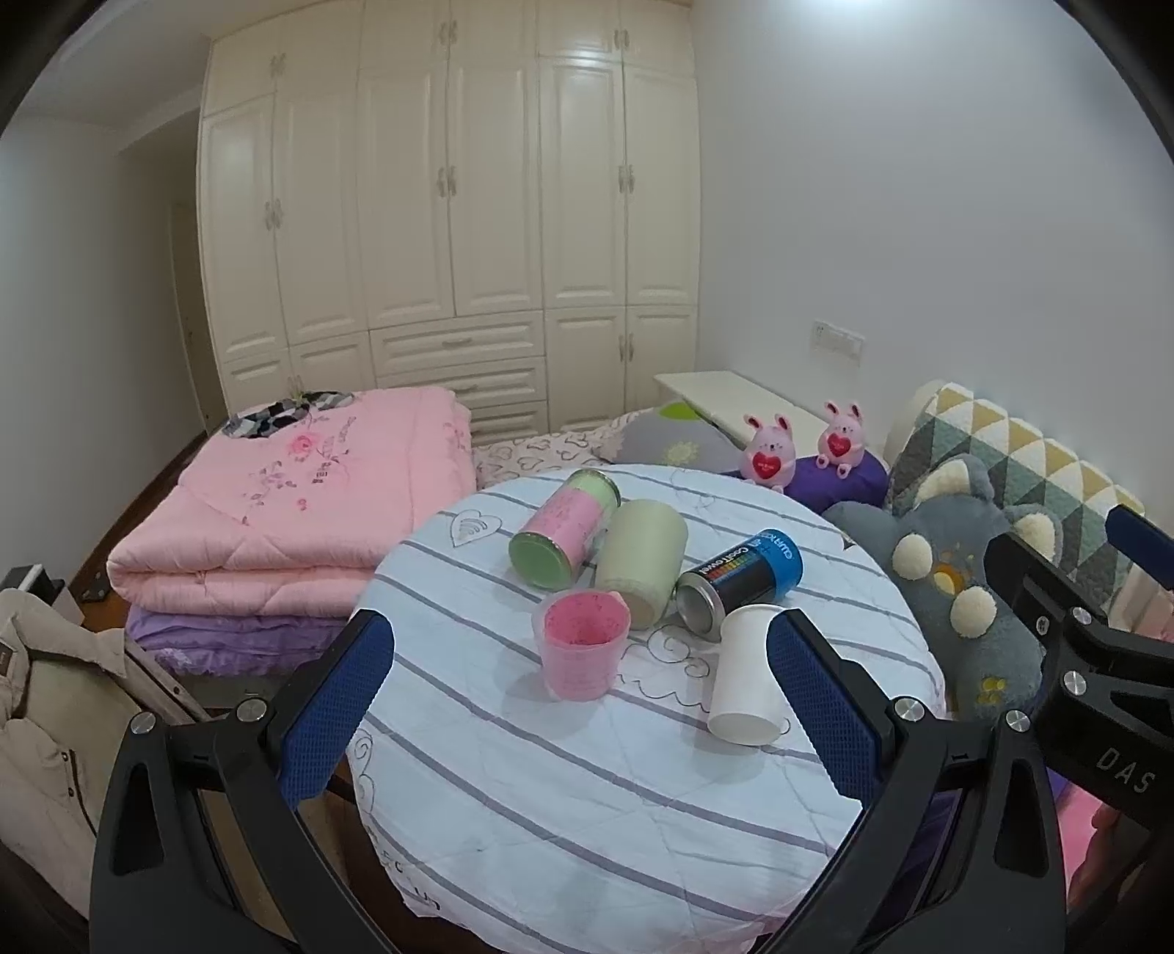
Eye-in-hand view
For a 10 cm opening, is the pink cup located at x=580, y=627 narrow enough? yes
Please compare the pink cup located at x=580, y=627 and the white paper cup located at x=748, y=707 and say which is nearer to the camera. white paper cup
